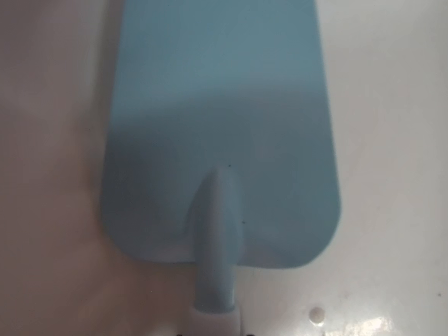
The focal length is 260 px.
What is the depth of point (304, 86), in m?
0.087
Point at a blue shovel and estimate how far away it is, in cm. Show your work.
Location: (220, 134)
Edges: (101, 204), (339, 204)
Size in pixels = 339 - 101 = 238 px
Actual size ≈ 8.6 cm
Depth = focal length × actual size / size in pixels = 260 × 8.6 / 238 = 9.4 cm
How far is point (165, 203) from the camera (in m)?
0.094
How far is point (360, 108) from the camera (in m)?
0.089
